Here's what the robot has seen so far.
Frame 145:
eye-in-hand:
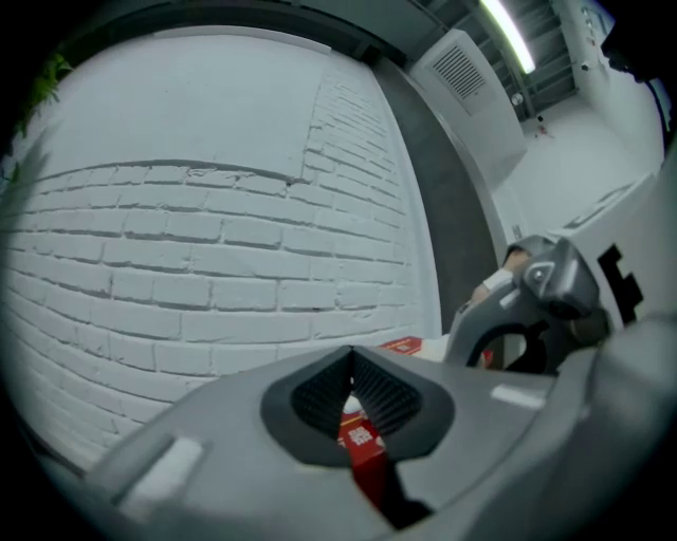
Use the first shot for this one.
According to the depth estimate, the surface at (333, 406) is 7.8 cm from the camera.
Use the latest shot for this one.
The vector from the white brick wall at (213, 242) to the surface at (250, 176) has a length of 17.8 cm.
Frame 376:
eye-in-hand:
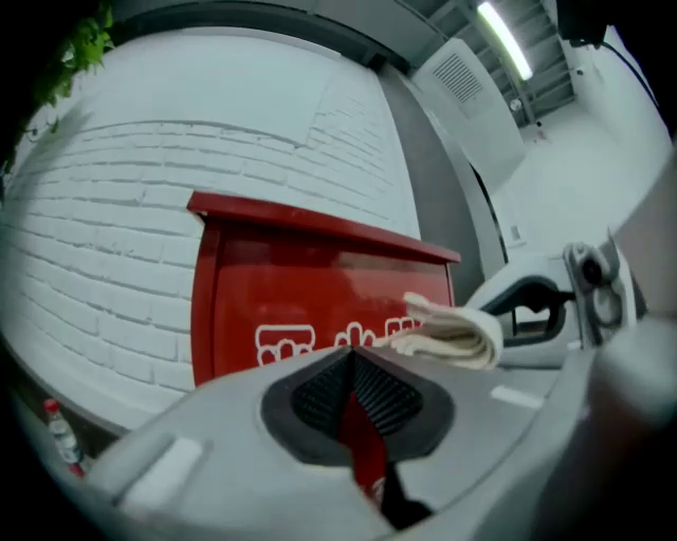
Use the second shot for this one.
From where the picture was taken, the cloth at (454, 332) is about 8.1 cm away.
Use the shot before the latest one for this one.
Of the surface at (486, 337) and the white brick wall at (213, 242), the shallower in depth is the surface at (486, 337).
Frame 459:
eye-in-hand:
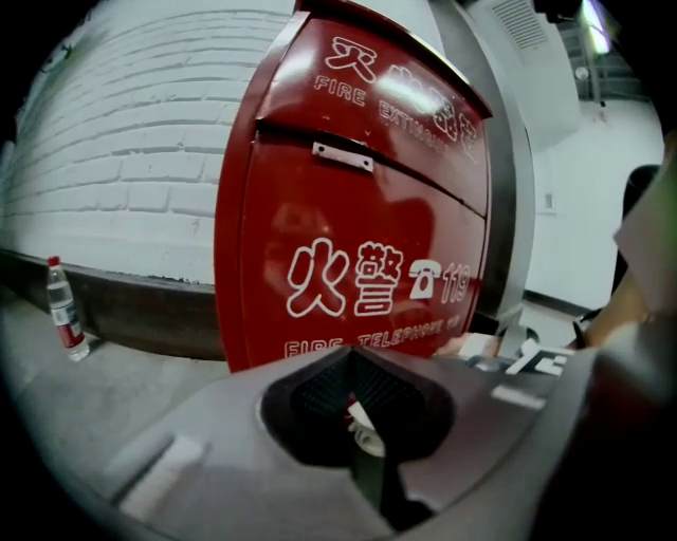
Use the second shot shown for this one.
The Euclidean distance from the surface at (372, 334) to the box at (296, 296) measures 8.4 cm.
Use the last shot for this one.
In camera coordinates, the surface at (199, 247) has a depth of 24.7 cm.
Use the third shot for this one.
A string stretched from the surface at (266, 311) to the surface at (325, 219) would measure 7.4 cm.
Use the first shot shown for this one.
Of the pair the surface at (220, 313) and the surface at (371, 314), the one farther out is the surface at (371, 314).
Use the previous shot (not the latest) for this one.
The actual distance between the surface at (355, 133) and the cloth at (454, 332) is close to 83.6 cm.
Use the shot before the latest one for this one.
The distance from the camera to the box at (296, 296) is 12.9 cm.
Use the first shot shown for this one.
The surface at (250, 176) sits 31.4 cm from the camera.
